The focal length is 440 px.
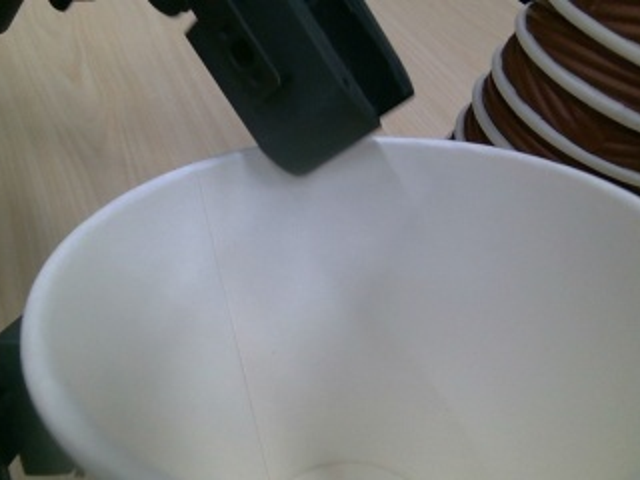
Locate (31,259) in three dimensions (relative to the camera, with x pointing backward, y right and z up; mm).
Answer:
(-198, -137, -9)

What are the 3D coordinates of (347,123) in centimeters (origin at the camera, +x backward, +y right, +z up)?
(-8.9, 0.5, 2.4)

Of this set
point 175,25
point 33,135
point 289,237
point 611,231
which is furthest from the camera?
point 175,25

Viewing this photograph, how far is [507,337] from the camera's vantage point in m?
0.101

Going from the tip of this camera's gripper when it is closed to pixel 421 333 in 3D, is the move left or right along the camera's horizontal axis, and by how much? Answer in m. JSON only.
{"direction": "right", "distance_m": 0.024}

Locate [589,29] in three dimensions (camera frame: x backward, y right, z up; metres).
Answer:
(-0.123, 0.074, 0.058)

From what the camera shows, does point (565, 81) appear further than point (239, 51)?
Yes

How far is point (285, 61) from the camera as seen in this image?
0.085m

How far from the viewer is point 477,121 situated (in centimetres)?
16.6

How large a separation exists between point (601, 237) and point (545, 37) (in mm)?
81

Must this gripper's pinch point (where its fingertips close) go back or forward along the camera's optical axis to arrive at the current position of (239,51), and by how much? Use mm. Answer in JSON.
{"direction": "back", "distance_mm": 26}

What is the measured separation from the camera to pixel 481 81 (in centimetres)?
17.2

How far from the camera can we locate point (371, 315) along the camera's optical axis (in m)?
0.120

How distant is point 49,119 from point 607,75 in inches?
11.03

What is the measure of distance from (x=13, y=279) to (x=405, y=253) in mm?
179

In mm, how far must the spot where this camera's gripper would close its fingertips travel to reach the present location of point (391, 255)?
18

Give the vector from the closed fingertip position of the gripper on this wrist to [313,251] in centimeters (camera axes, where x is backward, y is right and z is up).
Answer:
(0.0, -0.4, 0.4)

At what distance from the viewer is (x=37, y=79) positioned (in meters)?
0.276

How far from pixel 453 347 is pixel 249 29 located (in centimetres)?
8.8

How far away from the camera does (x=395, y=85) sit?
12.7 cm

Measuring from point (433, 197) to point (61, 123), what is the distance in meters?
0.246

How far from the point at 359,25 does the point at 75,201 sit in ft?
0.585

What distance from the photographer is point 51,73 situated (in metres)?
0.283

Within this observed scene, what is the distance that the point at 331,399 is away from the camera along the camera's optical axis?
12.2 centimetres

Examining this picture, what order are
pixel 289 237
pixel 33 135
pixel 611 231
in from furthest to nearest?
pixel 33 135, pixel 289 237, pixel 611 231

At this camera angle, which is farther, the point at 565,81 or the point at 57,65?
the point at 57,65
